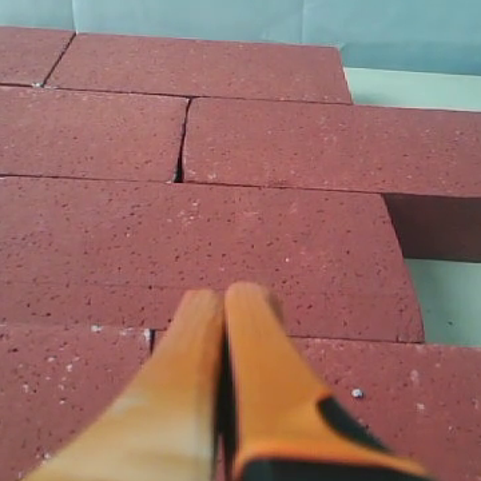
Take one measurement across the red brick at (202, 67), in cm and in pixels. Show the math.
Real size: about 23.4 cm
Endpoints: (61, 60), (344, 75)
Size in the image = sqrt((344 - 61)^2 + (75 - 60)^2) = 283 px
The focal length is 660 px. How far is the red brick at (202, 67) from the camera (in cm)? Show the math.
Depth = focal length * real size / size in the image = 660 * 23.4 / 283 = 54.6 cm
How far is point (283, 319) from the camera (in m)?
0.308
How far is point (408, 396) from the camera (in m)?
0.268
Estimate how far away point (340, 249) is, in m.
0.354
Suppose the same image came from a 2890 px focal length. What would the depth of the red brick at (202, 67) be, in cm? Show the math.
Depth = focal length * real size / size in the image = 2890 * 23.4 / 283 = 239.0 cm
